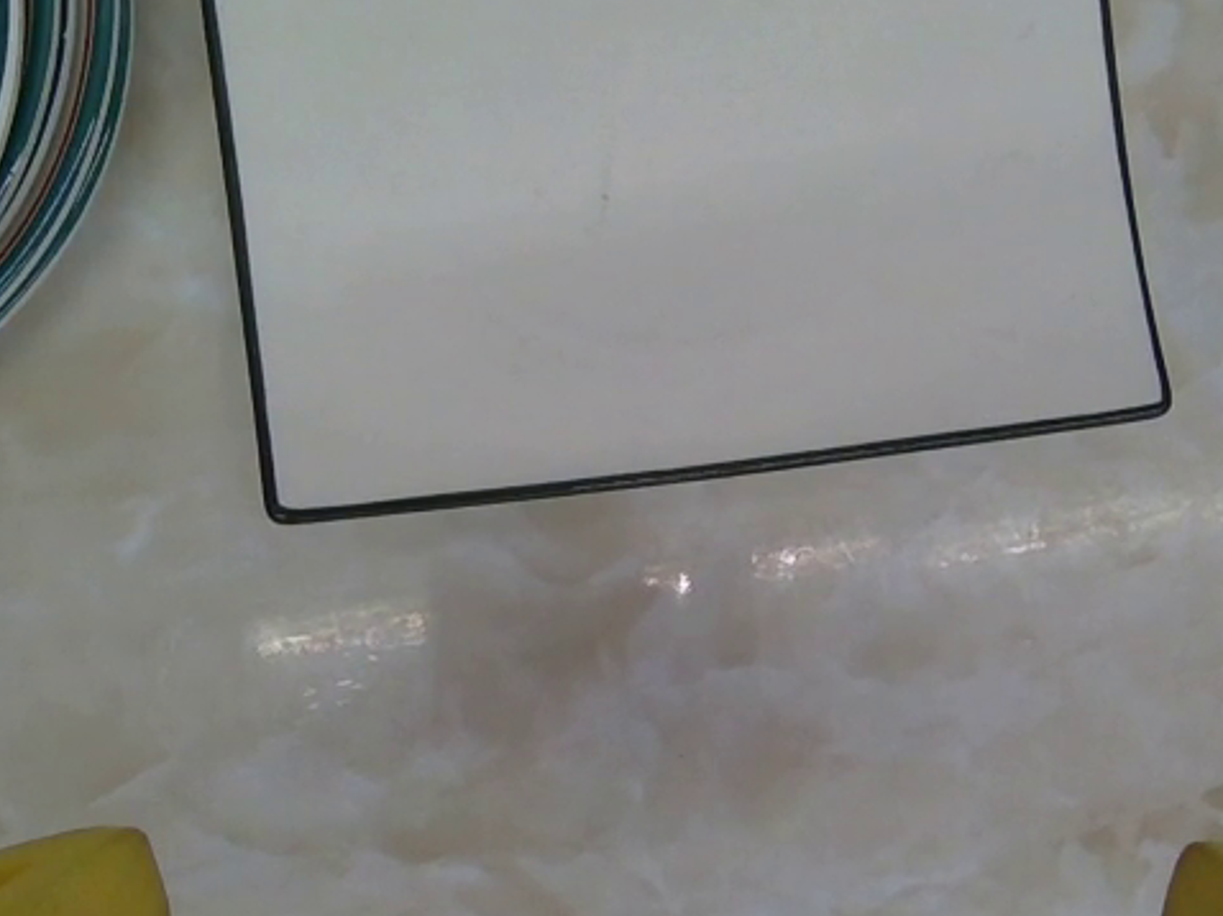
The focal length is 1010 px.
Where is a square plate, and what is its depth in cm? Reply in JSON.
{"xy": [625, 193], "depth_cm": 25.4}
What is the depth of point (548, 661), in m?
0.256
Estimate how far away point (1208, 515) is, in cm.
26.7
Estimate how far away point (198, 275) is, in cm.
24.7
